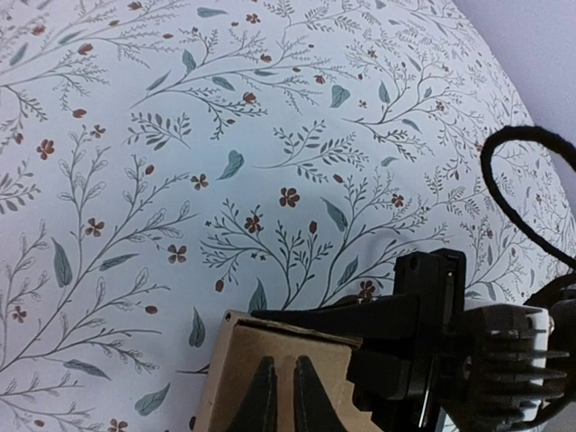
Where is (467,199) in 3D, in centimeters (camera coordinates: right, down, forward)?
(20.4, -1.4, 30.2)

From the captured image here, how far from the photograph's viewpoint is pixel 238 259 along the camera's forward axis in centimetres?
21.1

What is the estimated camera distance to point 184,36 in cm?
24.8

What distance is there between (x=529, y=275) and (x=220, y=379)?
0.410 m

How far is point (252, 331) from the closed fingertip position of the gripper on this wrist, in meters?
0.021

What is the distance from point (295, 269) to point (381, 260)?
0.250 ft

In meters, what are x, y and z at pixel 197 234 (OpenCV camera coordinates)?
(-0.061, 0.016, 0.206)

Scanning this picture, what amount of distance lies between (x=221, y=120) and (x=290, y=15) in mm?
169

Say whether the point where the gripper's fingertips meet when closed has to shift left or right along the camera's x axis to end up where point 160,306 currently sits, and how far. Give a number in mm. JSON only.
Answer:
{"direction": "left", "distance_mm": 83}

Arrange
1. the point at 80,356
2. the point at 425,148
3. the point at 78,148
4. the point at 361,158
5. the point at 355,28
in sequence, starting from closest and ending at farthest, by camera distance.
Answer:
the point at 80,356 → the point at 78,148 → the point at 361,158 → the point at 425,148 → the point at 355,28

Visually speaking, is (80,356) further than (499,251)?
No

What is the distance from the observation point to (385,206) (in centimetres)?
26.2

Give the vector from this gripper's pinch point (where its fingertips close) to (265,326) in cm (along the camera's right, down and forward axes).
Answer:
(-0.8, -0.9, 1.9)

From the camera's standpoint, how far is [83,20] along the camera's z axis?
0.724 ft

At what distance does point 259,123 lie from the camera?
245 millimetres

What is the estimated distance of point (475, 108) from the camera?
1.195 feet

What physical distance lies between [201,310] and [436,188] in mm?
249

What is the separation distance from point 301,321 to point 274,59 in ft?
0.783

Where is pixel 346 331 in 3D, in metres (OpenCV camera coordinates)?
(0.027, 0.054, 0.128)

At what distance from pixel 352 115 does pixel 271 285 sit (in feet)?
0.575

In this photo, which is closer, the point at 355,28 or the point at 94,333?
the point at 94,333

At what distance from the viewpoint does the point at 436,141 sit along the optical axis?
310 millimetres

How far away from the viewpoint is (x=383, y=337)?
0.124m

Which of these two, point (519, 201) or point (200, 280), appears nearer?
point (200, 280)

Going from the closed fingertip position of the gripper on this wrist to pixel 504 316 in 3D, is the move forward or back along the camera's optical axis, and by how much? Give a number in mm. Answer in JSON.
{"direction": "back", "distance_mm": 34}

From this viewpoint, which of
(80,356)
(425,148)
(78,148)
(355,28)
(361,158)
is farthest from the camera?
(355,28)

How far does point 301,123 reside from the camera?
25.8cm
